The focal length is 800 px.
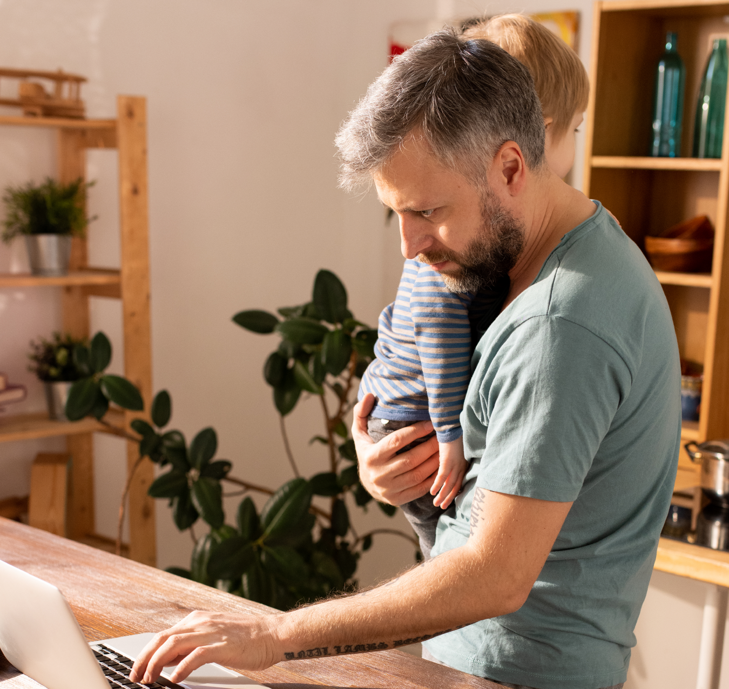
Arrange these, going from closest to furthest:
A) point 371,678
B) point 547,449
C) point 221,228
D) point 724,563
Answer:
point 547,449 < point 371,678 < point 724,563 < point 221,228

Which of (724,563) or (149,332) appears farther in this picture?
(149,332)

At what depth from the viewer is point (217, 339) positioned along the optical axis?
3217mm

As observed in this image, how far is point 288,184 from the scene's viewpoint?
3.39 m

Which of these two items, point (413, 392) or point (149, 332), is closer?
point (413, 392)

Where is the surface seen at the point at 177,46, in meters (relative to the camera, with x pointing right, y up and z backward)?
(-0.69, 1.10, -2.97)

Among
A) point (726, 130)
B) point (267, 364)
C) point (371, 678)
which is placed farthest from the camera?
point (267, 364)

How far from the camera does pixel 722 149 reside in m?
2.26

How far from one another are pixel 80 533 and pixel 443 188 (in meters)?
2.38

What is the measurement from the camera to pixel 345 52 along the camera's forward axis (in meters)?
3.41

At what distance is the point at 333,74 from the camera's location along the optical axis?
342cm

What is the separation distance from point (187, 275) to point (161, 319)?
0.65 ft

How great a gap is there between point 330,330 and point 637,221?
41.5 inches

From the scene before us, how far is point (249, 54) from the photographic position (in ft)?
10.5

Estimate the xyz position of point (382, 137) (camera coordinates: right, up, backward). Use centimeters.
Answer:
(2, 24, -95)

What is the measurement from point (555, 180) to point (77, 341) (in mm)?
2037

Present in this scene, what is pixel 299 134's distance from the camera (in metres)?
3.39

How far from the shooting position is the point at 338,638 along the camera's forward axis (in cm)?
97

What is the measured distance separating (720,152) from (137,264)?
1819 millimetres

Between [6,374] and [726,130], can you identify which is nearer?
[726,130]

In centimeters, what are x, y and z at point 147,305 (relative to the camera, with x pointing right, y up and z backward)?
(-73, 13, -271)

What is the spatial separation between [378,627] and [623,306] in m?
0.48

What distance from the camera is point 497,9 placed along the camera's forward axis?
2875mm
